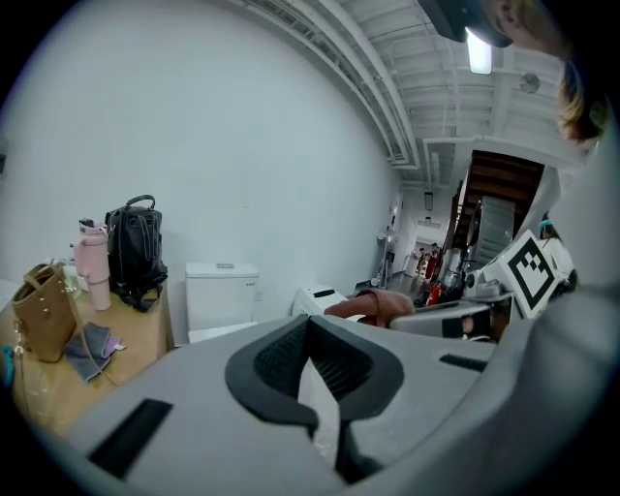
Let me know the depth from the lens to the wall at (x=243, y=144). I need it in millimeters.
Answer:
It's about 699 millimeters away.
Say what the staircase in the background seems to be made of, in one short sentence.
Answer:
The steps look like they are made of dark brown wood.
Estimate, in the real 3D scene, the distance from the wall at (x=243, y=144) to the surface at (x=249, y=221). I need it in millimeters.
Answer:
That's roughly 455 millimeters.
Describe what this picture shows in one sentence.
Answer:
A fisheye view from a grey gripper device shows a white-walled indoor space with bags and a pink tumbler on a table at the left, and a cluttered area with stairs and a black-and-white marker at the right.
